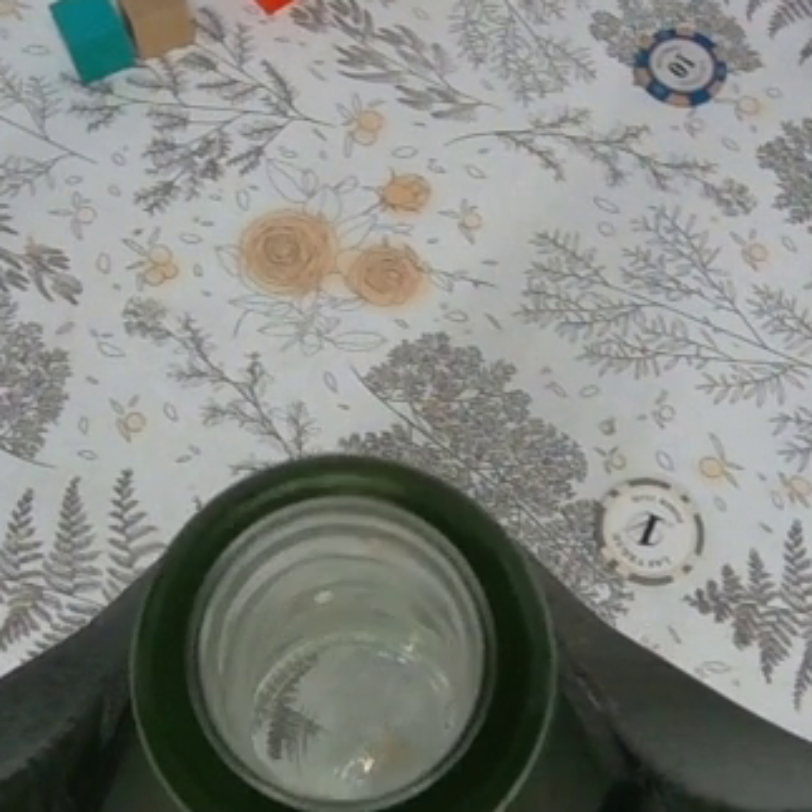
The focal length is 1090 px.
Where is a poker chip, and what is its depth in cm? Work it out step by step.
Pixel: (652, 531)
Edge pixels: (599, 532), (702, 532)
Apparent size = 702 − 599 = 103 px
Real size ≈ 3.8 cm
Depth = focal length × real size ÷ apparent size = 1090 × 3.8 ÷ 103 = 40.2 cm
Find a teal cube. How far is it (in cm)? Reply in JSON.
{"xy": [89, 16], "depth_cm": 44.9}
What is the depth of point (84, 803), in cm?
7.6
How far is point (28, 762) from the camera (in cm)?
7.5
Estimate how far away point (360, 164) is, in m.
0.456
